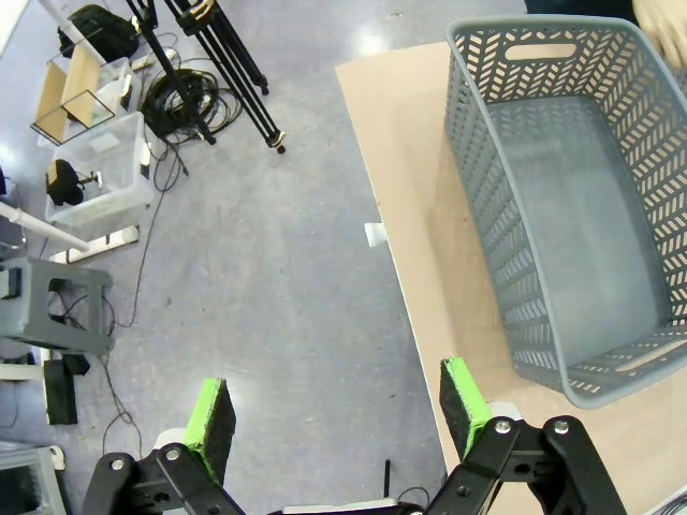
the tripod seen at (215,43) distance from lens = 88 cm
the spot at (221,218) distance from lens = 136 cm
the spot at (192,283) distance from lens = 132 cm
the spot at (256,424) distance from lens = 118 cm
